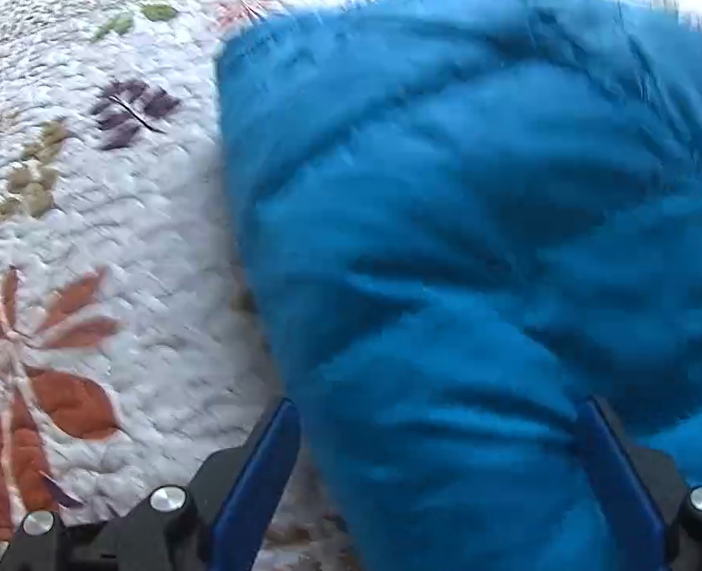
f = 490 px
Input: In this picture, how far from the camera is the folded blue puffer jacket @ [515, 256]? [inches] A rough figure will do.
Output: 5in, roughly.
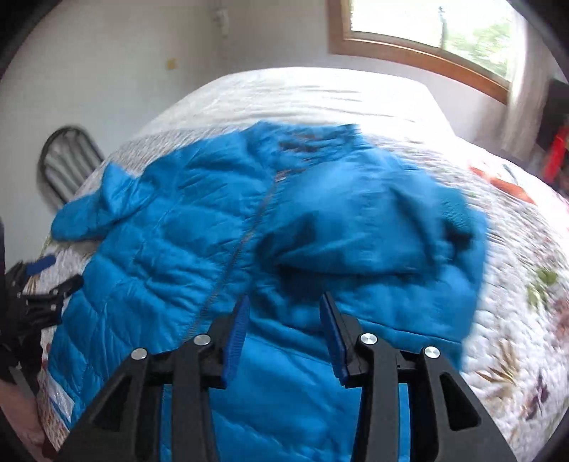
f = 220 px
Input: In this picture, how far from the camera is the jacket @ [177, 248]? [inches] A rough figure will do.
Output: 9in, roughly.
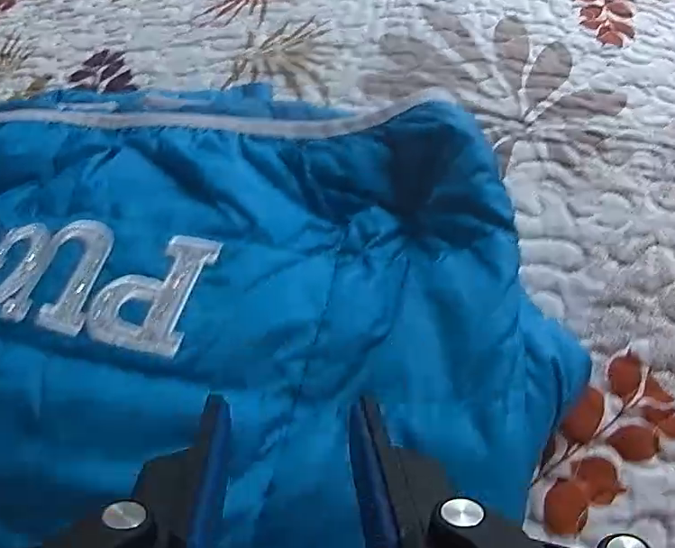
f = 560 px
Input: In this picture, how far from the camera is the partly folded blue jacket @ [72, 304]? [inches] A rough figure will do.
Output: 7in, roughly.
